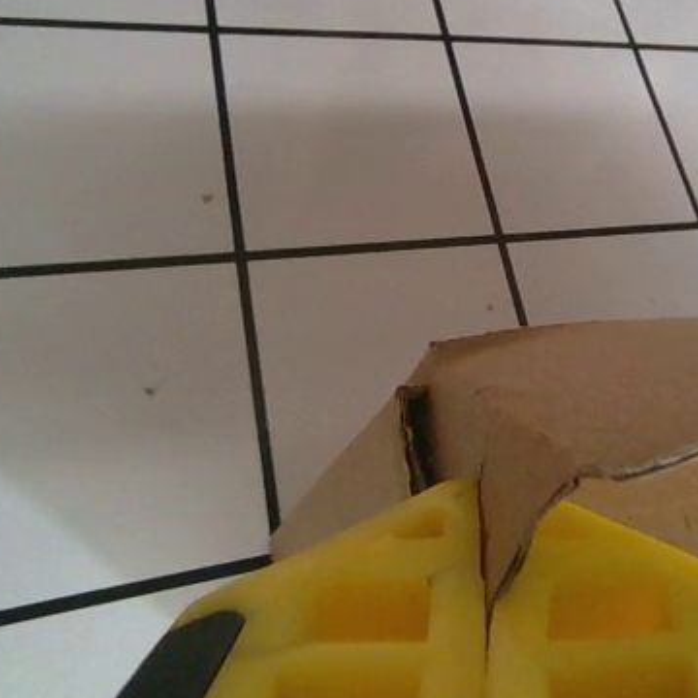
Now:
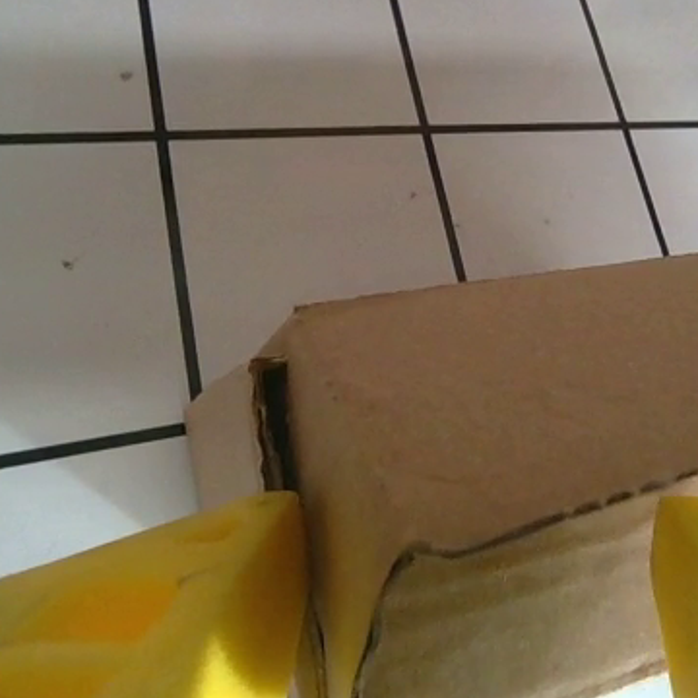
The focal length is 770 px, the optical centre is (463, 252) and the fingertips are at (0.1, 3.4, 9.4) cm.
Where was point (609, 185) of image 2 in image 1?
[691, 288]
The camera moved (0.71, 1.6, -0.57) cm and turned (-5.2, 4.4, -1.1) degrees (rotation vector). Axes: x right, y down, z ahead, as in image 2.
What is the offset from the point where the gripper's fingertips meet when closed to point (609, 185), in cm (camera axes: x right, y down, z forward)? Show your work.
In image 1: (691, 288)
Lens distortion: small
With the camera's turn undone = (691, 288) rotated by (5.2, -4.4, 1.1) degrees = (628, 222)
Disparity in y = 222 - 185 = 37 px
Pixels from centre = 222 - 252 = -30 px
Depth = (focal length * move down - pixels from centre * move ahead) / disparity = (770 * 1.6 - (-30) * (-0.57)) / 37 = (1232 - 17.1) / 37 = 1214.9 / 37 = 32.8 cm
Right of the camera = (x - centre x) * depth / focal length = (609 - 463) * 32.8 / 770 = 6.2 cm
Down from the camera = (y - centre y) * depth / focal length = (185 - 252) * 32.8 / 770 = -2.9 cm
Offset = (right, down, depth) - fingertips = (6.2, -2.9, 32.8) - (0.1, 3.4, 9.4) = (6.1, -6.3, 23.4) cm
Between the fingers? no
